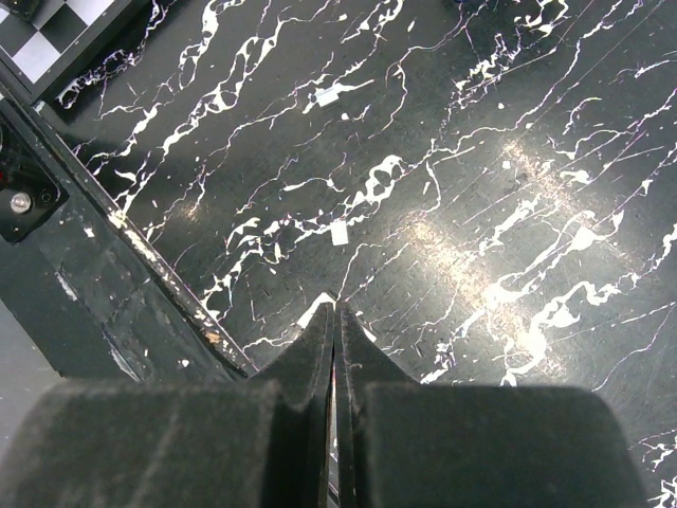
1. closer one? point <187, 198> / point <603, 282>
point <603, 282>
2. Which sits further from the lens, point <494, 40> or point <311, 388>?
point <494, 40>
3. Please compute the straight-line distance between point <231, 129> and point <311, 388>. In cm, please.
32.7
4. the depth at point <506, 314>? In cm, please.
31.4
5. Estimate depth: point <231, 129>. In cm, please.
36.0
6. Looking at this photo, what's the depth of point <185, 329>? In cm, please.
35.1
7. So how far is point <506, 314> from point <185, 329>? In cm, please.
26.0
